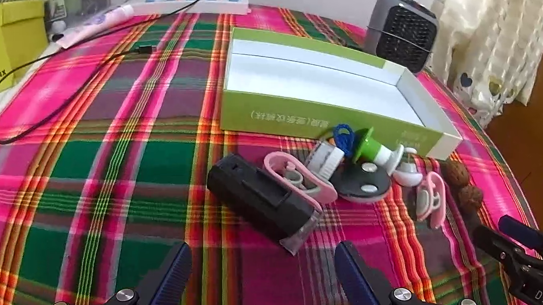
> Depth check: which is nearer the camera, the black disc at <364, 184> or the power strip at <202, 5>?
the black disc
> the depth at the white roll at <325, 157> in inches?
5.9 inches
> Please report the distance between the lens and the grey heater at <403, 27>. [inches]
10.7 inches
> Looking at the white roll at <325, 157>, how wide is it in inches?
0.7 inches
